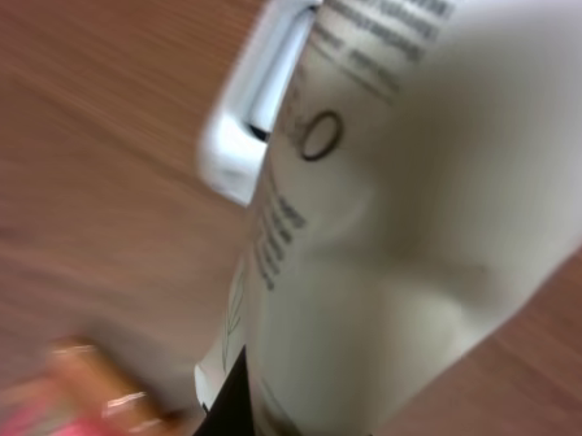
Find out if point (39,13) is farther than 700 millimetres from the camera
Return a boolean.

False

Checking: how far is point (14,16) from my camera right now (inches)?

Approximately 12.7 inches

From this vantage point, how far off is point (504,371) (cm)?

Approximately 28.2 centimetres

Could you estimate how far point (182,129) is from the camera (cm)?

Approximately 31.0 centimetres

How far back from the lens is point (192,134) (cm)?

Approximately 30.9 centimetres

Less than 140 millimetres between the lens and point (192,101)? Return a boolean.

False

